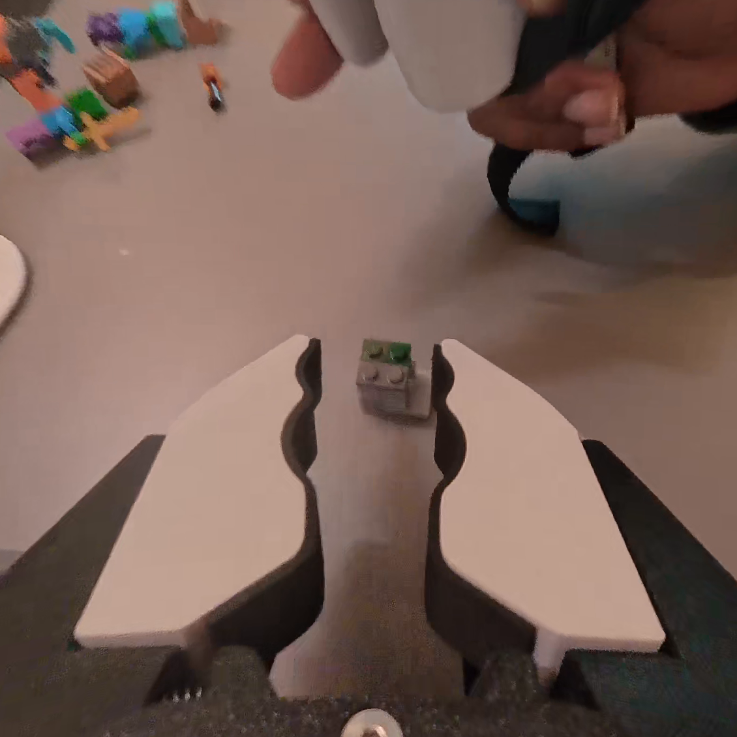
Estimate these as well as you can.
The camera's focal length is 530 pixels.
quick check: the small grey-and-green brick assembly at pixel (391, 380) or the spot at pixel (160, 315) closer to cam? The small grey-and-green brick assembly at pixel (391, 380) is the nearer one.
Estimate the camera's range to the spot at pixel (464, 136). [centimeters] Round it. Estimated at 24 cm.
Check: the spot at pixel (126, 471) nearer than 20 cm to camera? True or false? true
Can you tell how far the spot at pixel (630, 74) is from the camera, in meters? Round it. Roughly 0.17 m from the viewpoint.
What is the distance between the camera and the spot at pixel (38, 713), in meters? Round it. 0.05 m or so.
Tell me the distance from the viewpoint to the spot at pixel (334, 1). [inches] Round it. Approximately 6 in.
